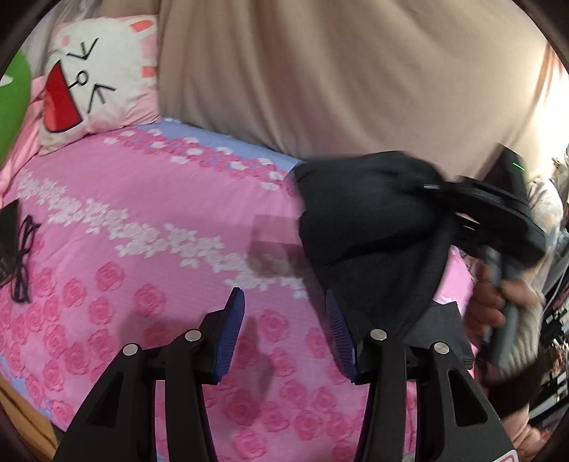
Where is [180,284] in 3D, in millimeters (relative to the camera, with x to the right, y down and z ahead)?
(-116, 51, 224)

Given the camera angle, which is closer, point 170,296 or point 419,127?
point 170,296

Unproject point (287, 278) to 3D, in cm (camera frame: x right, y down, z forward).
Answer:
(0.4, 5.3, 29.2)

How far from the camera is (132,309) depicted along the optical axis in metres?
0.177

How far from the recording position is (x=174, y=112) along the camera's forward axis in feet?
1.630

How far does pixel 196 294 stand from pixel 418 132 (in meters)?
0.571

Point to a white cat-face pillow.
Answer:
(96, 75)

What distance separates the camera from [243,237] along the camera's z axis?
0.313 m

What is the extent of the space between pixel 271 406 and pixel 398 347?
16.9cm

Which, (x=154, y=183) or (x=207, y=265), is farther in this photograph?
(x=154, y=183)

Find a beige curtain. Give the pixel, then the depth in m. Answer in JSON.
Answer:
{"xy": [338, 71], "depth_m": 0.354}

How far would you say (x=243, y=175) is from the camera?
43.4 cm

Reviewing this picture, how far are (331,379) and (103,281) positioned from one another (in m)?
0.278

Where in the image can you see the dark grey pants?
(370,227)

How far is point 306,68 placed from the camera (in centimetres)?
36.1

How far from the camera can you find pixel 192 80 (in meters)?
0.416

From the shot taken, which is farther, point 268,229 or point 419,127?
point 419,127

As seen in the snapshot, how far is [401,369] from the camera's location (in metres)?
0.054

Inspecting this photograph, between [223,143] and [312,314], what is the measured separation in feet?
1.504

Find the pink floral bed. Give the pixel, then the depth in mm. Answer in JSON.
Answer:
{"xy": [149, 249], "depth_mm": 235}

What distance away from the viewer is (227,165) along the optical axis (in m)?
0.442
